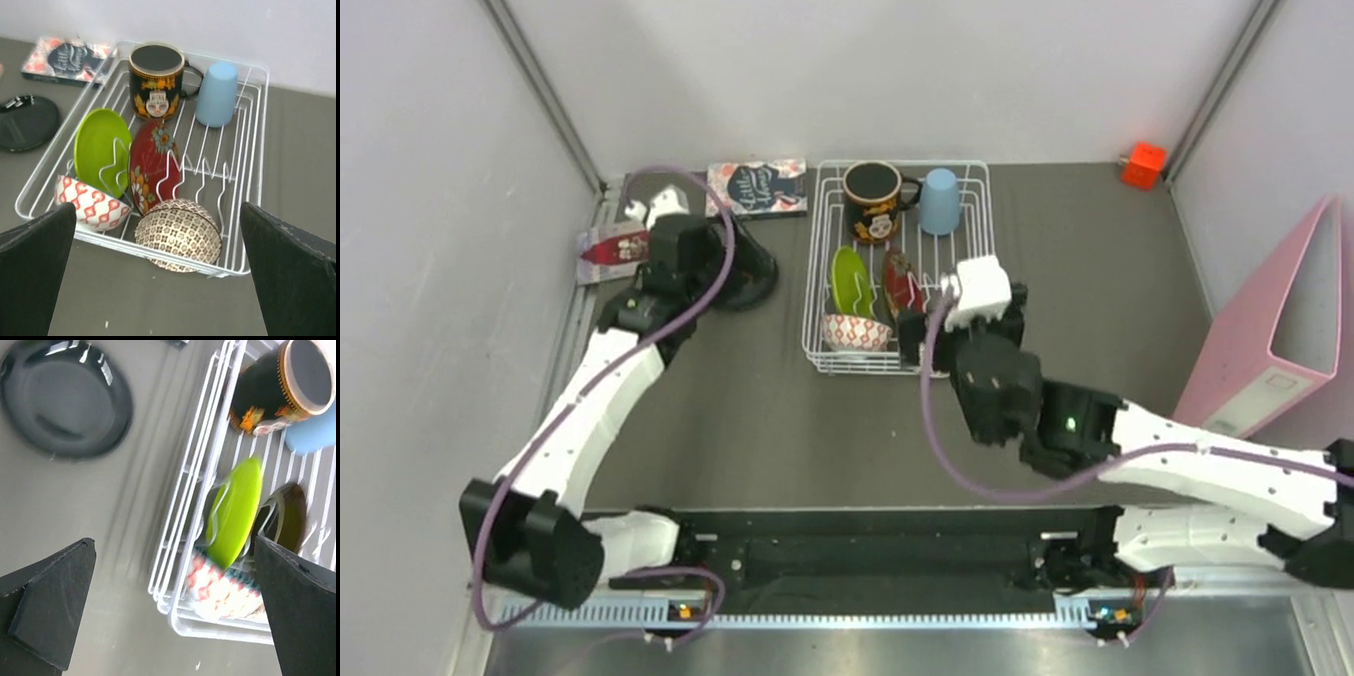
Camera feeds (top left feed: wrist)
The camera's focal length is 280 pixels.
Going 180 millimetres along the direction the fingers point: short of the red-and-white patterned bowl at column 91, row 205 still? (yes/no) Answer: No
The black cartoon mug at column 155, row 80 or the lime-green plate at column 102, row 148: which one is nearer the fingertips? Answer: The lime-green plate is nearer.
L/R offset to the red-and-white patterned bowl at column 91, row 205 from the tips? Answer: From here, 88 millimetres left.
